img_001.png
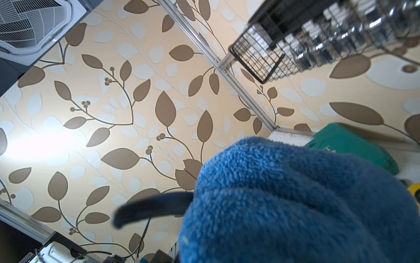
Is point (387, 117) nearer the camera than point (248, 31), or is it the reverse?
point (248, 31)
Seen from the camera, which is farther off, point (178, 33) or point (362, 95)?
point (178, 33)
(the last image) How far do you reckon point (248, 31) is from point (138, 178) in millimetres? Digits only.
753
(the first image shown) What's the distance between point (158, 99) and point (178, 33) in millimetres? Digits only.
310
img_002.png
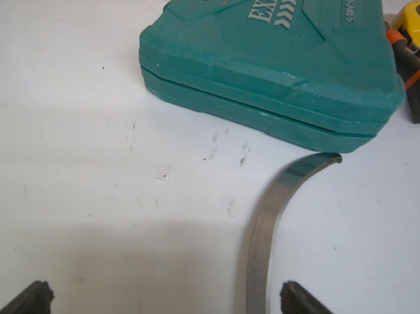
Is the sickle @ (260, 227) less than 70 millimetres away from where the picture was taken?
No.
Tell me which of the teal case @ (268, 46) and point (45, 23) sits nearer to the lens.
teal case @ (268, 46)
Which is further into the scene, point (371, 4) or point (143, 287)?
point (371, 4)
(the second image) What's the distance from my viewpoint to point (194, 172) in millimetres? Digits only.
183
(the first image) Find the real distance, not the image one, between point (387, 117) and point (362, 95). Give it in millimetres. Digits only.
71
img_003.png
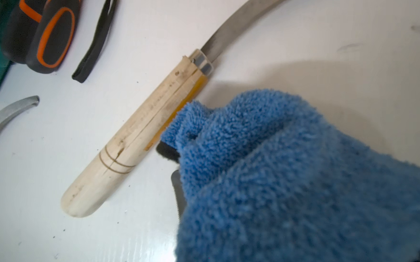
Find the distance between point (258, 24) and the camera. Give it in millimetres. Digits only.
113
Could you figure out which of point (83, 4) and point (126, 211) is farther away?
point (83, 4)
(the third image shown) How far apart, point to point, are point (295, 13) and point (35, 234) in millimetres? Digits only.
273
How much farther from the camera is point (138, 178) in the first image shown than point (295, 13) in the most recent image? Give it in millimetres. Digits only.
614
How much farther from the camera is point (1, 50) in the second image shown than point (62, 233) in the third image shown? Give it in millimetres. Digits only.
84
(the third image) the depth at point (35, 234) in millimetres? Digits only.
155
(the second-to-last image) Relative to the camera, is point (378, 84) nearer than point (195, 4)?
Yes.
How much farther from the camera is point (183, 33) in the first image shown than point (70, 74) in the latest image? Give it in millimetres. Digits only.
541
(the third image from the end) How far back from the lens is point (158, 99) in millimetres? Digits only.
708
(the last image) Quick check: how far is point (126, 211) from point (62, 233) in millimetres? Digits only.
67
